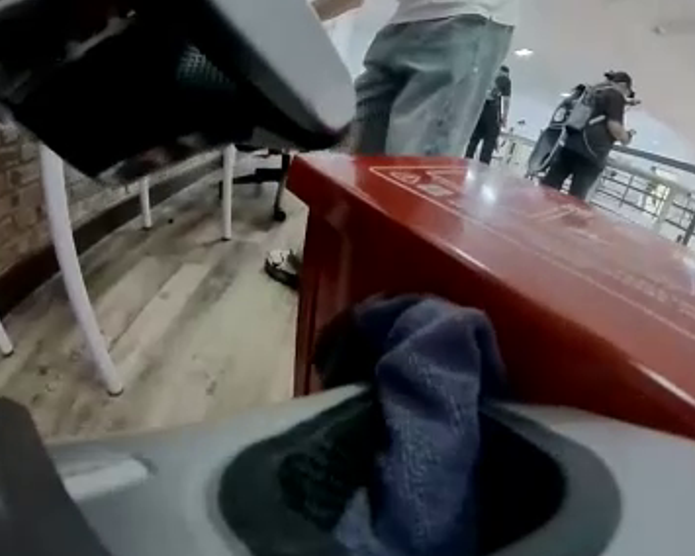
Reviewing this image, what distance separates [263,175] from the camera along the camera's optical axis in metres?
1.653

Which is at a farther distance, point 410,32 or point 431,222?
point 410,32

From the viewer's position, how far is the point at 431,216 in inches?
4.80

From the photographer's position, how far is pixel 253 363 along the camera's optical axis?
0.724 m

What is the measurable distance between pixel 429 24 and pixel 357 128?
317 millimetres

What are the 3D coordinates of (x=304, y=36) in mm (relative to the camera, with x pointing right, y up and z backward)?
(-17, 72, -74)

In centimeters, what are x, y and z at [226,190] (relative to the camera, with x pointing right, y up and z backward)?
(-46.2, 31.2, -108.2)

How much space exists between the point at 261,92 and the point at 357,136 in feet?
2.363

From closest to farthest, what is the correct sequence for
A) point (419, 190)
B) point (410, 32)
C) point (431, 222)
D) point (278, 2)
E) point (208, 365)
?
point (278, 2)
point (431, 222)
point (419, 190)
point (410, 32)
point (208, 365)

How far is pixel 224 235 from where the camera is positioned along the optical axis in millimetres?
1188

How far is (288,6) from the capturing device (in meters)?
0.068

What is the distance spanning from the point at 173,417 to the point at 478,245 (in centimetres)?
68.6

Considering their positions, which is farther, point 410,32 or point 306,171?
point 410,32

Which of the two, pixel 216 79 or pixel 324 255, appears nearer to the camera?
pixel 216 79

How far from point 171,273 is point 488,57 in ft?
3.591

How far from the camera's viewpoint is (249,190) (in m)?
1.729

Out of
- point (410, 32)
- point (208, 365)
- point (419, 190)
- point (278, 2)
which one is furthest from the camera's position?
point (208, 365)

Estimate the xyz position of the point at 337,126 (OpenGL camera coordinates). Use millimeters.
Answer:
(-5, 49, -91)

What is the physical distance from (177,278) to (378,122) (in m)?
0.780

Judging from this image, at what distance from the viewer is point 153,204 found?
131.3 centimetres

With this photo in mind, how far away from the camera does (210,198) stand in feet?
5.021

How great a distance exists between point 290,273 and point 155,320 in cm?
41.9

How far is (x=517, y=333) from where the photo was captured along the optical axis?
90 mm
